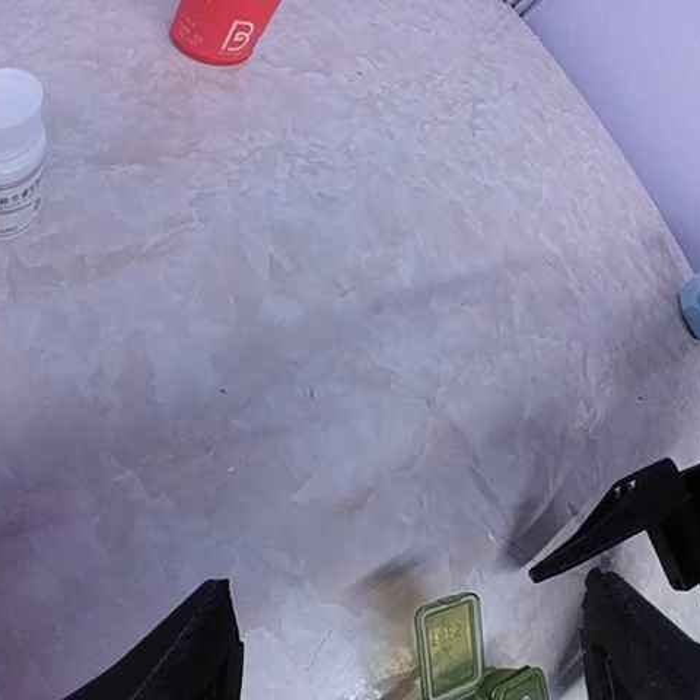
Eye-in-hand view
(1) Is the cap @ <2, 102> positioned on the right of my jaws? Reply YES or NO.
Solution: NO
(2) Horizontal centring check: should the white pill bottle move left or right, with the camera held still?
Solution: Right
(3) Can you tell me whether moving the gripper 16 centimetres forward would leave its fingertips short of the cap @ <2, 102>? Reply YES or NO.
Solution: NO
